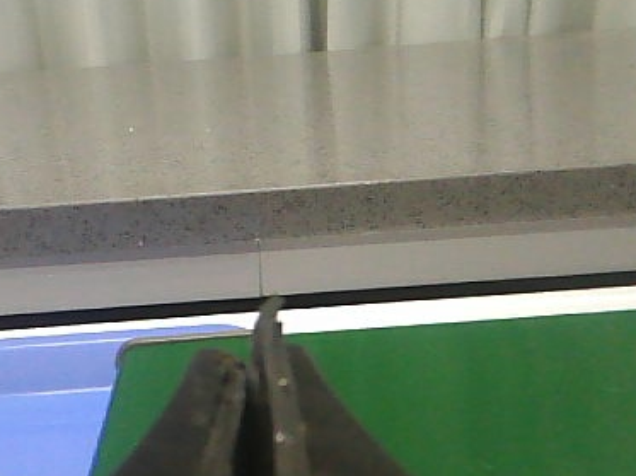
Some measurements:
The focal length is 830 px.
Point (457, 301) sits 64.0 centimeters from the camera.
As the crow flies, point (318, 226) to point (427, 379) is 22.7 centimeters.
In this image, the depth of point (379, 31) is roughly 119.9 centimeters.
